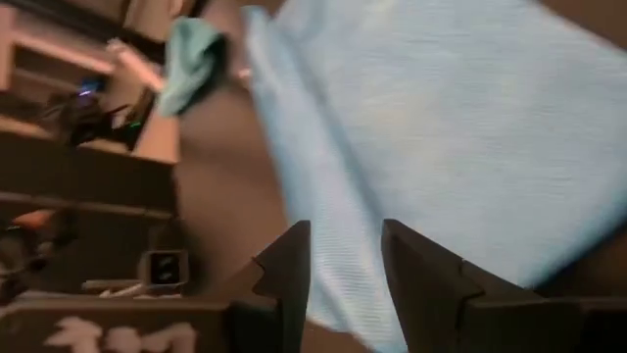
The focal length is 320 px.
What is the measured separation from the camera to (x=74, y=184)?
2171 mm

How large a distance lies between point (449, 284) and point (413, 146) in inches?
4.90

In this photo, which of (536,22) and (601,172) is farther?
(536,22)

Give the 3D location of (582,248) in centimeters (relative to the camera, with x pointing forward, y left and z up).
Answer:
(11.6, -9.9, -2.6)

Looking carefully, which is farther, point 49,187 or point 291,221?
point 49,187

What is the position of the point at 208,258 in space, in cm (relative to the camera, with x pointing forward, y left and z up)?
(34.7, 11.6, -8.7)

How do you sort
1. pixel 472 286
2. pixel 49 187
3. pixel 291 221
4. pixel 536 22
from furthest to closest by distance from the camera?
pixel 49 187 → pixel 291 221 → pixel 536 22 → pixel 472 286

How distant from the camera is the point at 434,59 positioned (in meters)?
0.178

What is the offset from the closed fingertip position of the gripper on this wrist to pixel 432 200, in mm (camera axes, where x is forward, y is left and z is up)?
(55, -50, 7)

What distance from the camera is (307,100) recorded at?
0.855 feet

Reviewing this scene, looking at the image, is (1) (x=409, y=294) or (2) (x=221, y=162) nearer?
(1) (x=409, y=294)

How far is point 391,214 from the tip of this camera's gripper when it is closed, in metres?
0.079

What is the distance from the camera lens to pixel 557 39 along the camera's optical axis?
13.5cm

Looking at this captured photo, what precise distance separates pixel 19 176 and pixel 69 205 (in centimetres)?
32.3

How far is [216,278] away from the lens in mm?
326

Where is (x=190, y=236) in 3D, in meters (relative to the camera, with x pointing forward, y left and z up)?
(0.396, 0.154, -0.073)

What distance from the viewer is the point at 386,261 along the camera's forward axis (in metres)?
0.098

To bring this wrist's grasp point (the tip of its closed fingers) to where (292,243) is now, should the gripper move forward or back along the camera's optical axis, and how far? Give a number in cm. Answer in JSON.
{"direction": "back", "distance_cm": 2.5}

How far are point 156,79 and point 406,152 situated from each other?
536 mm

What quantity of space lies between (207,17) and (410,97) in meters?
0.451

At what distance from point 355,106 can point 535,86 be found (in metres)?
0.106

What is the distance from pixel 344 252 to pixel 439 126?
0.307 feet

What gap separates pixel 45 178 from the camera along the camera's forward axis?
2070 mm

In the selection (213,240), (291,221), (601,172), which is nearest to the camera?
(601,172)

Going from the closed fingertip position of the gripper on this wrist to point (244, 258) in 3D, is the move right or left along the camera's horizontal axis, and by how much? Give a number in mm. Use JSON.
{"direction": "left", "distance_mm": 74}

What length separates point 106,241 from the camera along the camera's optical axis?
211.7 centimetres

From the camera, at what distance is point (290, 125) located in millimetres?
271
